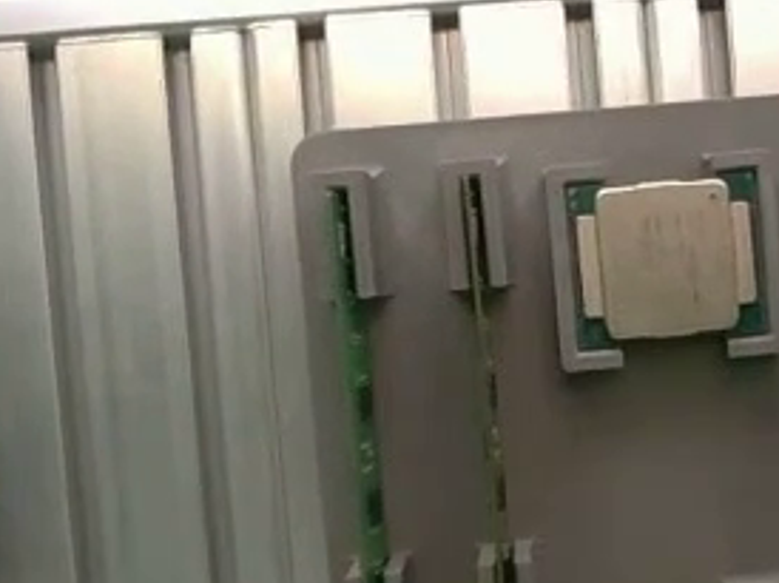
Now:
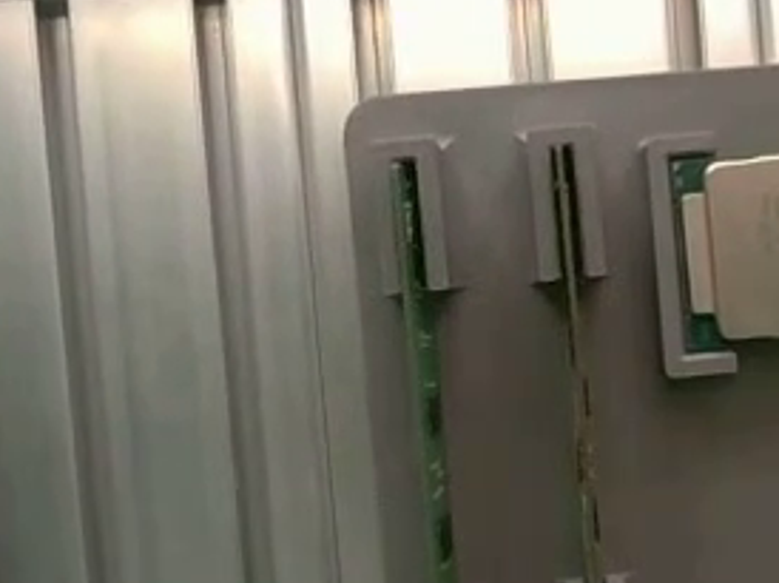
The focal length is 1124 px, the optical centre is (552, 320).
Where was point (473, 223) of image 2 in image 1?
[401, 239]
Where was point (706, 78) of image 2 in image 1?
[598, 116]
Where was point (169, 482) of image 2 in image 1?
[142, 460]
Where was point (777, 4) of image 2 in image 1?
[664, 49]
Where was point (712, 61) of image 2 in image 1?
[607, 99]
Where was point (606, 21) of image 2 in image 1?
[517, 64]
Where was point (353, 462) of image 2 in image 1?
[300, 443]
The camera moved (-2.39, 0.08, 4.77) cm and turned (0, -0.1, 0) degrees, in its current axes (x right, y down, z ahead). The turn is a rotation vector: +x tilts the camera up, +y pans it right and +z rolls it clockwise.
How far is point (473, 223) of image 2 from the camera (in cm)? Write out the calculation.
In image 1: (401, 239)
Lens distortion: small
With the camera's turn undone = (401, 239) rotated by (0, 0.1, 0) degrees = (403, 239)
Parallax in x = 403 - 473 = -70 px
Pixels from centre = 403 - 552 = -149 px
Depth = (focal length · move right - pixels from centre · move ahead) / parallax = (1124 · (-2.39) - (-149) · 4.77) / (-70) = (-2686.36 - (-710.73)) / (-70) = -1975.63 / (-70) = 28.2 cm
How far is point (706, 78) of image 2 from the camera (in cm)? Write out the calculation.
In image 1: (598, 116)
Lens distortion: small
With the camera's turn undone = (598, 116) rotated by (0, 0.1, 0) degrees = (600, 116)
Parallax in x = 600 - 706 = -106 px
Pixels from centre = 600 - 552 = 48 px
Depth = (focal length · move right - pixels from centre · move ahead) / parallax = (1124 · (-2.39) - 48 · 4.77) / (-106) = (-2686.36 - 228.96) / (-106) = -2915.32 / (-106) = 27.5 cm
